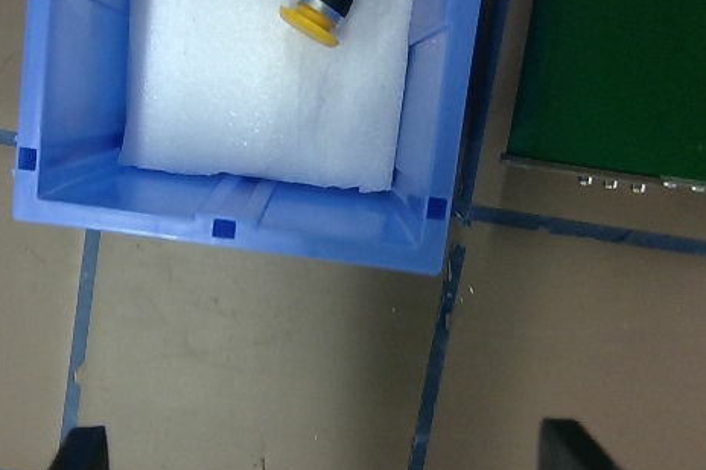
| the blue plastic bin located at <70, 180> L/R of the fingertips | left |
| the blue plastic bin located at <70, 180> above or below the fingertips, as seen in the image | above |
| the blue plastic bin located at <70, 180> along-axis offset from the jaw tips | 8.2 in |
